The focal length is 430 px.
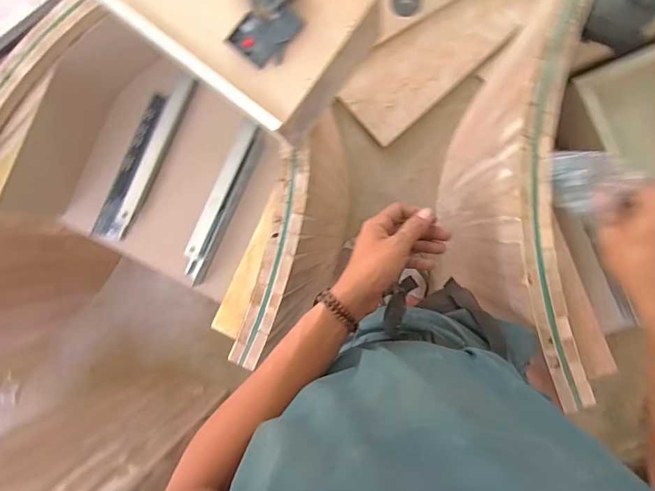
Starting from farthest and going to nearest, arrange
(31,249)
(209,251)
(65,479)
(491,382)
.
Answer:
(31,249) → (65,479) → (209,251) → (491,382)

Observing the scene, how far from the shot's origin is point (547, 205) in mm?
570

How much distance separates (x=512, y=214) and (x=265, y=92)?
14.89 inches

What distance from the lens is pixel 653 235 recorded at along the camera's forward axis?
1.171 feet

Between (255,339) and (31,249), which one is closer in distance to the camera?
(255,339)

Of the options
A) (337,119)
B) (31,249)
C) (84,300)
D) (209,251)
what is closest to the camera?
(209,251)

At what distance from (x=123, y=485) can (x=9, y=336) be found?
0.949 metres

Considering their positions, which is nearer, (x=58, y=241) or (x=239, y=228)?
(x=239, y=228)

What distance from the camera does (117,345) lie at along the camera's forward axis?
5.976 feet

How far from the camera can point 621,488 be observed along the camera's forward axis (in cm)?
24.7

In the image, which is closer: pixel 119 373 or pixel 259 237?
pixel 259 237

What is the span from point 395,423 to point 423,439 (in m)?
0.028

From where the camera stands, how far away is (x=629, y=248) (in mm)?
372

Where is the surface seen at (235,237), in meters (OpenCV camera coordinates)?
(-0.185, -0.018, 0.859)

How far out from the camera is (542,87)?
56.9 cm

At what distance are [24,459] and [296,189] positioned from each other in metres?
1.035

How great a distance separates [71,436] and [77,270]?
60.0 cm

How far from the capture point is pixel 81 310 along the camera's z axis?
174.9 cm

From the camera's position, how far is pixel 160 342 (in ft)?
6.109

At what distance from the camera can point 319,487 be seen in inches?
9.03

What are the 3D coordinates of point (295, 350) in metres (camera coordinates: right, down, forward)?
(-0.031, 0.102, 0.414)

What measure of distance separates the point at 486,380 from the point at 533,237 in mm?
270

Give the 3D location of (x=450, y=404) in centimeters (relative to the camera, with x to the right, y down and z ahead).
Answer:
(9.4, 12.2, 32.7)
